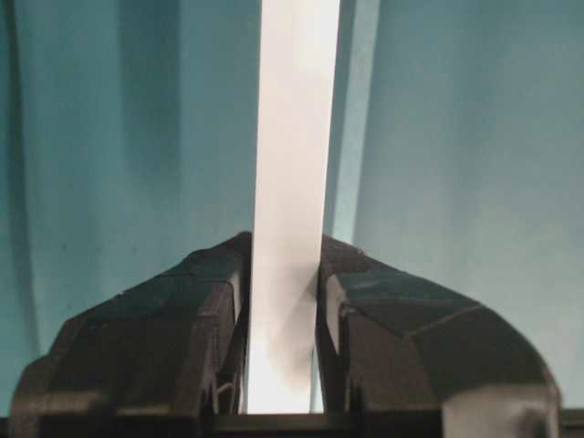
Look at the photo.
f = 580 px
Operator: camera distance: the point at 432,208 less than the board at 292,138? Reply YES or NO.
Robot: NO
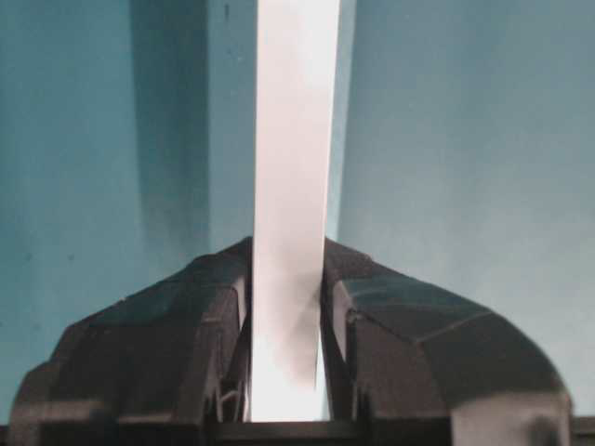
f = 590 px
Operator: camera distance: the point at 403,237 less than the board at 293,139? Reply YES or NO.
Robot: NO
